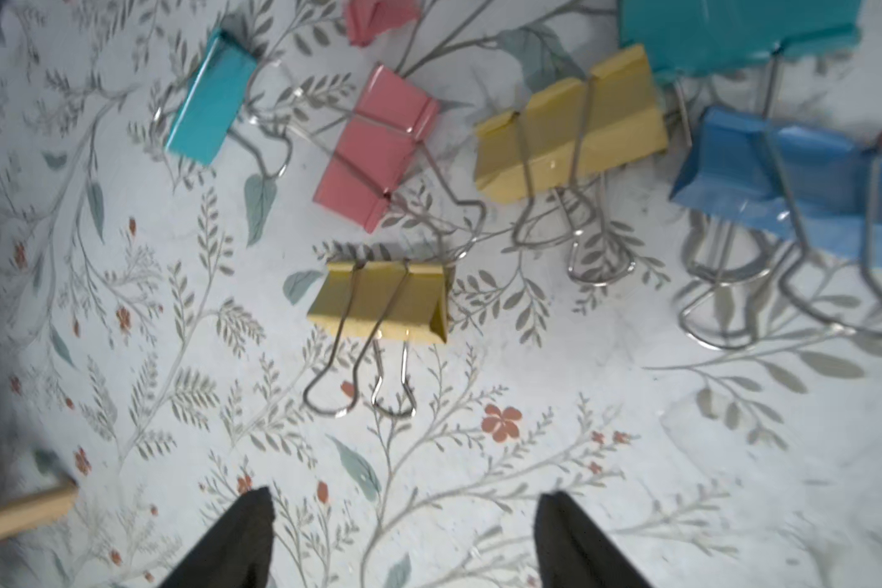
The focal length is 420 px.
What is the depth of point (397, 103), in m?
0.144
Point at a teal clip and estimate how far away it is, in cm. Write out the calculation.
Pixel: (216, 93)
Edges: (187, 158), (238, 43)
Size in pixels = √((238 - 187)² + (158 - 43)²) = 126 px
Physical size ≈ 5.1 cm
Depth = focal length · physical size / size in pixels = 420 · 5.1 / 126 = 17.0 cm
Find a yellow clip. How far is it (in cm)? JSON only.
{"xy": [627, 132], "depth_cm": 10.9}
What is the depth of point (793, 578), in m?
0.122
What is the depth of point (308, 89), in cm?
17.3
